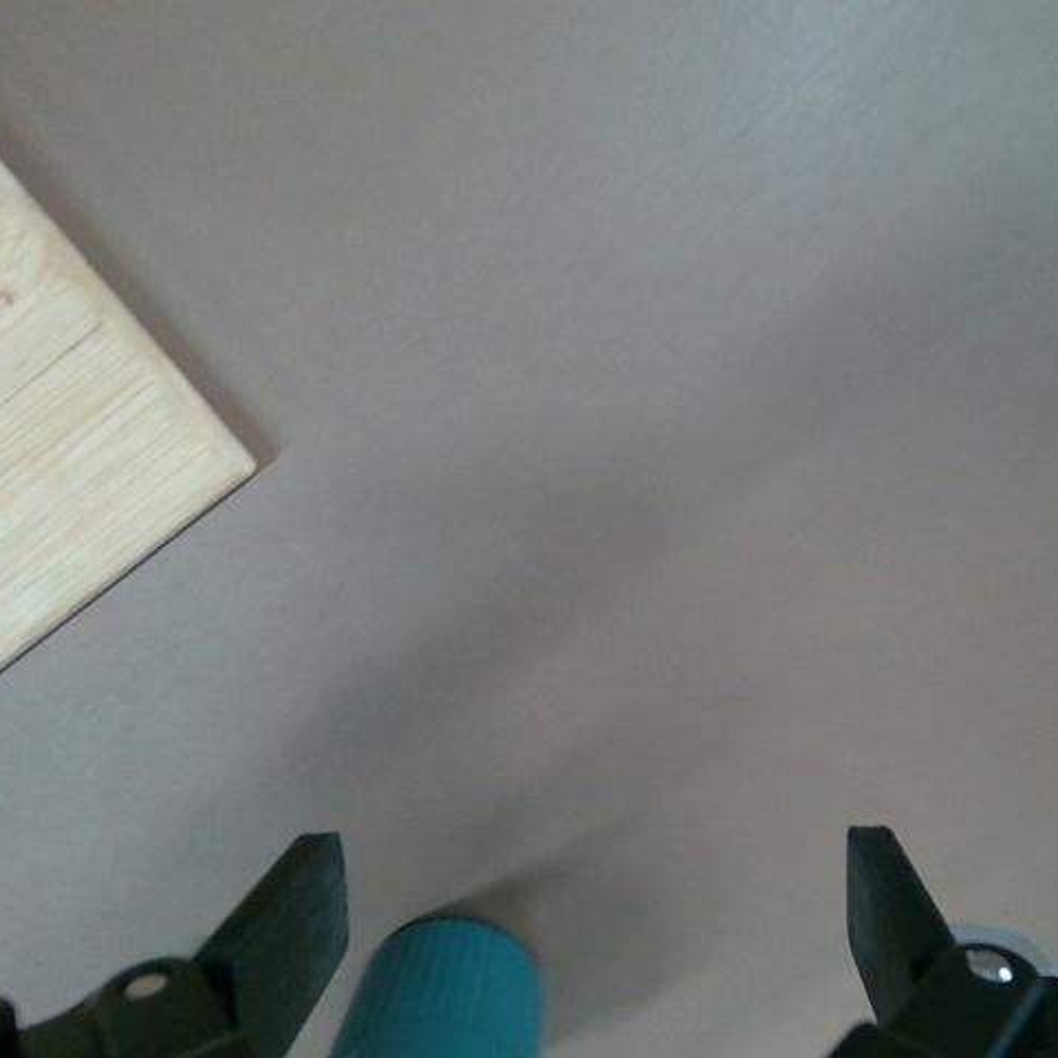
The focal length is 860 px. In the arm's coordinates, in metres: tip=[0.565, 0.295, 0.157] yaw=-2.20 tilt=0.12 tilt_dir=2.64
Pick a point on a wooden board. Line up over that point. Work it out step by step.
Wooden board: pixel (82, 450)
Going straight down, the gripper lands at: (612, 594)
Gap right in the picture: about -0.180 m
Gap up in the picture: about 0.060 m
Picture right, in the arm's axes = (cos(yaw), sin(yaw)) = (cos(-2.20), sin(-2.20)) = (-0.589, -0.808)
Picture up, in the arm's axes = (-sin(yaw), cos(yaw)) = (0.808, -0.589)
Move = gap right * picture right + gap up * picture up = -0.180 * (-0.589, -0.808) + 0.060 * (0.808, -0.589) = (0.154, 0.110) m
Target = tip + move = (0.565, 0.295) + (0.154, 0.110) = (0.719, 0.405) m
Length of the move = sqrt(0.154^2 + 0.110^2) = 0.189 m
Already lined up (within 0.02 m)? 0.189 >= 0.02, so no
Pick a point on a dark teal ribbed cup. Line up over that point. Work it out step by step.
Dark teal ribbed cup: pixel (450, 990)
Going straight down, the gripper lands at: (612, 594)
Gap right in the picture: about -0.061 m
Gap up in the picture: about -0.132 m
Picture right, in the arm's axes = (cos(yaw), sin(yaw)) = (cos(-2.20), sin(-2.20)) = (-0.589, -0.808)
Picture up, in the arm's axes = (-sin(yaw), cos(yaw)) = (0.808, -0.589)
Move = gap right * picture right + gap up * picture up = -0.061 * (-0.589, -0.808) + (-0.132) * (0.808, -0.589) = (-0.071, 0.127) m
Target = tip + move = (0.565, 0.295) + (-0.071, 0.127) = (0.494, 0.422) m
Length of the move = sqrt((-0.071)^2 + 0.127^2) = 0.145 m
Already lined up (within 0.02 m)? 0.145 >= 0.02, so no
